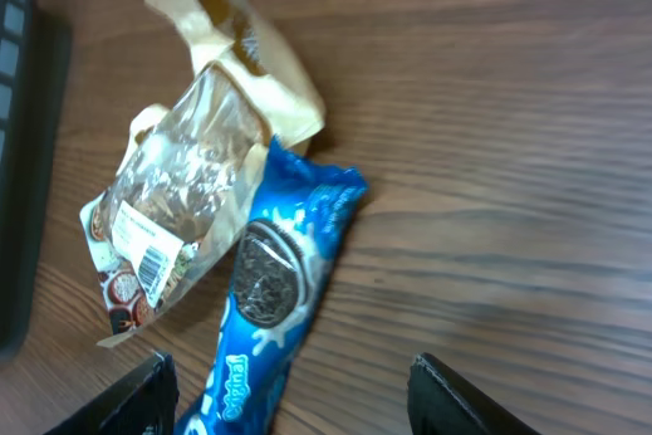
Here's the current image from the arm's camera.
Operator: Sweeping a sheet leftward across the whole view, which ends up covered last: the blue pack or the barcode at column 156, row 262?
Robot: the barcode
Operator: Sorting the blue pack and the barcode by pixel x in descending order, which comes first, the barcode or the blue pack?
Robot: the blue pack
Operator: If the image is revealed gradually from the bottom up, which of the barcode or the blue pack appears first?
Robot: the barcode
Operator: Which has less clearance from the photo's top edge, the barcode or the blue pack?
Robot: the blue pack
